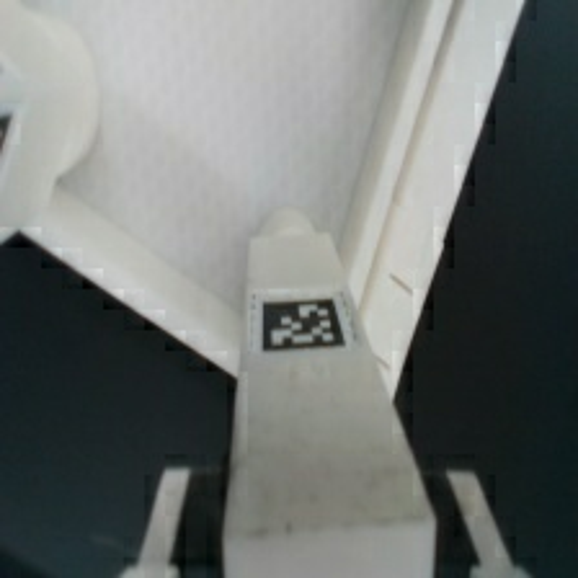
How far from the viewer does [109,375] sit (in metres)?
0.19

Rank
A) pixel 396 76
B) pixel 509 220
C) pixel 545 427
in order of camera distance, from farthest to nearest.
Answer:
1. pixel 545 427
2. pixel 509 220
3. pixel 396 76

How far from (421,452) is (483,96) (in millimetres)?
104

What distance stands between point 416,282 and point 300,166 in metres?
0.06

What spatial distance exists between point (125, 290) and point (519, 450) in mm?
197

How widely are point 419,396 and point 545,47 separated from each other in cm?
10.5

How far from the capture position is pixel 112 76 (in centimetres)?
16.6

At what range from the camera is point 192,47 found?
16.7cm

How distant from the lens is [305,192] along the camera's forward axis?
18.1 centimetres

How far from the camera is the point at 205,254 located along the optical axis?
18.1cm

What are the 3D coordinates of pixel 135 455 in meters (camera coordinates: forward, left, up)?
(0.194, 0.075, -0.046)

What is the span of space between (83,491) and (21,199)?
0.322ft

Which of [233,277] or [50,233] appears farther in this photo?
[233,277]

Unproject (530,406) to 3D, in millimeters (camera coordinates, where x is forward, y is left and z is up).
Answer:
(209, -121, -35)

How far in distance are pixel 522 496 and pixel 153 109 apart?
21.4cm

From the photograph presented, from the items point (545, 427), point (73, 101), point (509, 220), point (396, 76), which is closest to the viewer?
point (73, 101)

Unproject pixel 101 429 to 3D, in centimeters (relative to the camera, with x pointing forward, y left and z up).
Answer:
(19.1, 8.9, -3.8)

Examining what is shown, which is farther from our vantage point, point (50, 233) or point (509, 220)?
point (509, 220)

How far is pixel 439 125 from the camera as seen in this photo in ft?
0.50

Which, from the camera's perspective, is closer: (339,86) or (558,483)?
(339,86)

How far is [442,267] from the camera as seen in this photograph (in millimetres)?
192

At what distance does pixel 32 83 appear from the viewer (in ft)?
0.37

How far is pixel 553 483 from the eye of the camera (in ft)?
0.72
